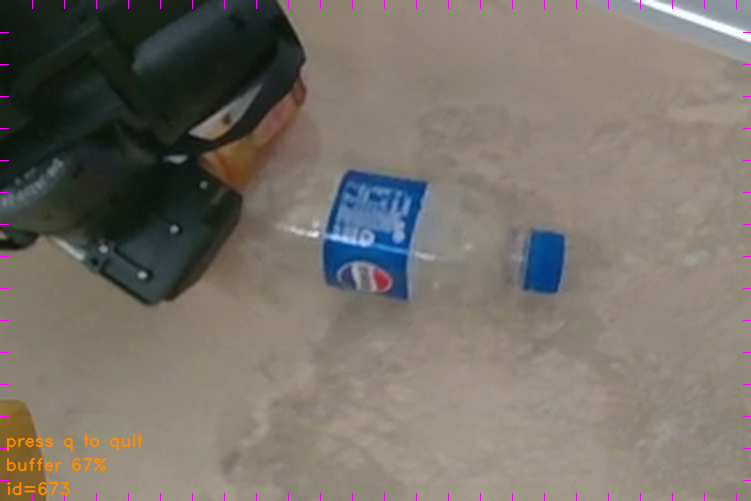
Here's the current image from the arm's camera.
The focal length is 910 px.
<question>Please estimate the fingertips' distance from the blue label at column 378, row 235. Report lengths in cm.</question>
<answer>33.6</answer>
